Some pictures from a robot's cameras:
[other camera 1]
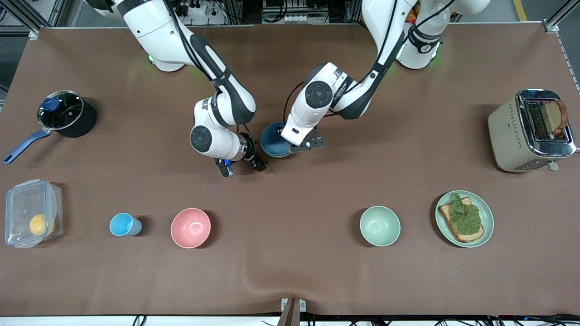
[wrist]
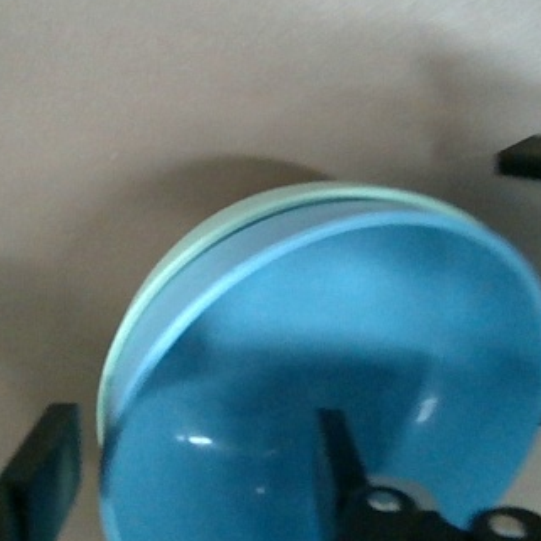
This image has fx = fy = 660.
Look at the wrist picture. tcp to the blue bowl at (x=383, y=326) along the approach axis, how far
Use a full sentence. The remaining forward travel before the fingers are even with the blue bowl at (x=383, y=326) is 4.0 cm.
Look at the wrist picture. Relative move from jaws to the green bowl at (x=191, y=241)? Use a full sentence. The gripper-frame move from the fingertips to the green bowl at (x=191, y=241) is 0.1 cm left, 5.5 cm up and 0.9 cm forward.
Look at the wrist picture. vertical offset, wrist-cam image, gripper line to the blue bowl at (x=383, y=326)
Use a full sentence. The gripper's vertical error to the blue bowl at (x=383, y=326), expressed in its own frame, is 2.4 cm up.
